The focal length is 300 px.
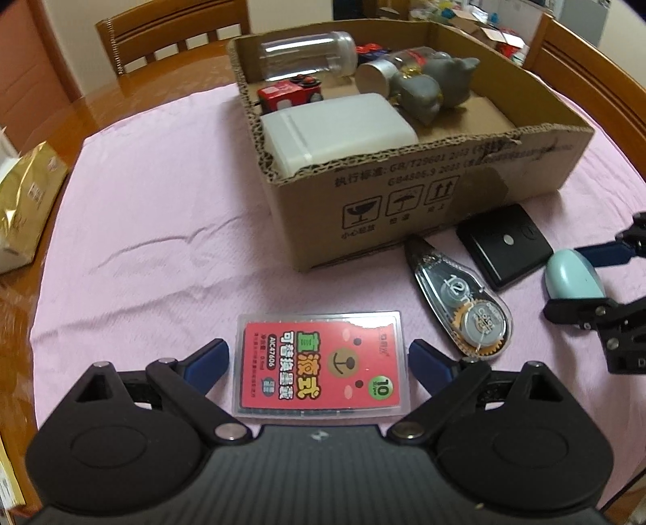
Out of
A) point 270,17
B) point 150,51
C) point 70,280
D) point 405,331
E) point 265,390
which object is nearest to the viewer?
point 265,390

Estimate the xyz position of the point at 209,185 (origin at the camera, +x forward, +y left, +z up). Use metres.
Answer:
(0.214, 0.085, 0.066)

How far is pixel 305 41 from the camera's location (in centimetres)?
23.1

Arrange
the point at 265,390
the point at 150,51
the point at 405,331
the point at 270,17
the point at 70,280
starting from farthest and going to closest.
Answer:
the point at 270,17 > the point at 150,51 > the point at 70,280 > the point at 405,331 > the point at 265,390

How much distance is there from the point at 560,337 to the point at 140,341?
0.885ft

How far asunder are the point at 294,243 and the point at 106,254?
0.519 feet

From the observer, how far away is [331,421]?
0.444ft

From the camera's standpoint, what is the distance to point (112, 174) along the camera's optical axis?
0.771 ft

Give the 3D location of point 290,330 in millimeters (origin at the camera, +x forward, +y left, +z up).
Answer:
(150, 15, -29)

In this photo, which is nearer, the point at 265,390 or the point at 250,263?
the point at 265,390

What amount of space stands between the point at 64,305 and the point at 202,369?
161 millimetres

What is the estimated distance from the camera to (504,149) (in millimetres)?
130

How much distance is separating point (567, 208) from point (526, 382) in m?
0.222

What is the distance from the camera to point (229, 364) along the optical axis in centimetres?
15.2

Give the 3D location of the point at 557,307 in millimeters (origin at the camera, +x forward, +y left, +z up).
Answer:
(143, -148, -22)

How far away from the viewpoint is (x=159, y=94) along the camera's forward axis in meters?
0.314

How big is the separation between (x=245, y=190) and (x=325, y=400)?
0.503 feet

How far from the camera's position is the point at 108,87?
376 mm

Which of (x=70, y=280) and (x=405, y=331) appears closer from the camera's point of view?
(x=405, y=331)

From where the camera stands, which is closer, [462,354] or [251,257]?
[462,354]

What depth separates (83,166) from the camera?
0.823 ft

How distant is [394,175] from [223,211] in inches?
4.95

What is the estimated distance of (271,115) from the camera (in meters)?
0.161
